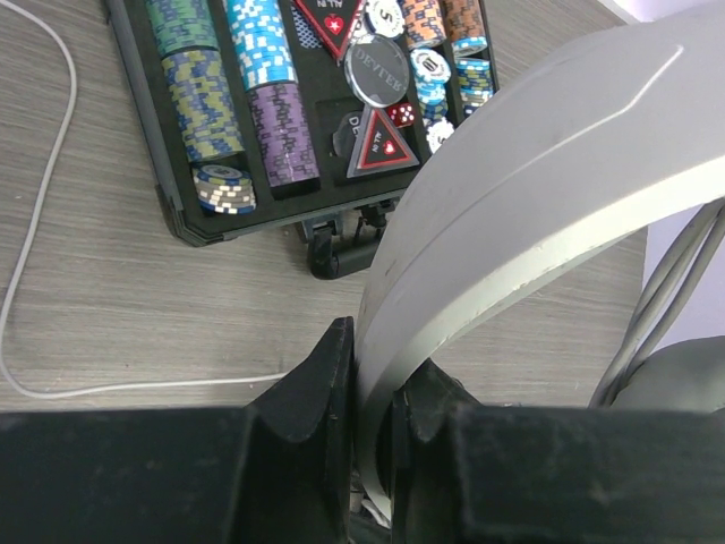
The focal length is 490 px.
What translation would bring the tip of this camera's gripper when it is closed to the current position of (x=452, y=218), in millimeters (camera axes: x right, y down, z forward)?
(14, -28, -62)

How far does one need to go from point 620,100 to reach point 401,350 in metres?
0.05

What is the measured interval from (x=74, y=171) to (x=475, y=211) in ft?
1.11

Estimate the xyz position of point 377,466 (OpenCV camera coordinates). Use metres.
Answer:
(0.003, 0.042, 0.106)

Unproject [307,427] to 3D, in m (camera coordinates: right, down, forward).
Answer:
(-0.008, 0.022, 0.071)

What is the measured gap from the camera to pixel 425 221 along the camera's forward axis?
0.10 m

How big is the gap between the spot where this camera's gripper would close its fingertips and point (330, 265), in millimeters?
269

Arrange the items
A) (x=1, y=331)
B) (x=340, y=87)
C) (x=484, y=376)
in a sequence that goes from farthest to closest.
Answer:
(x=484, y=376) > (x=340, y=87) > (x=1, y=331)

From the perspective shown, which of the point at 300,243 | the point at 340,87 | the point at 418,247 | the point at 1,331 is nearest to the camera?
the point at 418,247

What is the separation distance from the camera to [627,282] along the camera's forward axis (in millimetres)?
709

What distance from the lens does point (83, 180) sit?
0.34 meters

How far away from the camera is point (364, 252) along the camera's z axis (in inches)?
17.11

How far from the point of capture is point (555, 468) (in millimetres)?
31

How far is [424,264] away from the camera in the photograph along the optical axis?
0.09m

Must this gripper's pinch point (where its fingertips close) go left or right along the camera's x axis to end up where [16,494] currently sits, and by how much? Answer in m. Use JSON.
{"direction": "left", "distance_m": 0.024}

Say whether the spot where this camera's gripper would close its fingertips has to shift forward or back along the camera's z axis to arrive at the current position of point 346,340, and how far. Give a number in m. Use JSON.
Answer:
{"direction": "back", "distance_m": 0.024}

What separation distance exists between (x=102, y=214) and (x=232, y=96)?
123 millimetres

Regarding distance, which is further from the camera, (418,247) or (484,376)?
(484,376)

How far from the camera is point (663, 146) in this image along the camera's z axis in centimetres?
6.5

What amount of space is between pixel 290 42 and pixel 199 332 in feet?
0.75

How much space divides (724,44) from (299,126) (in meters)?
0.31

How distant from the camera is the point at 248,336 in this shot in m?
0.41

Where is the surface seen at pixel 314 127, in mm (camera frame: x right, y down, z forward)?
(-36, -110, 373)

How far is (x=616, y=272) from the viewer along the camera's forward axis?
0.69 metres

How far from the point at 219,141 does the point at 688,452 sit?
32.8cm

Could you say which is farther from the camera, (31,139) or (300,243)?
(300,243)

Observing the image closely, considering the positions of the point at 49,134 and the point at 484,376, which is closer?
the point at 49,134
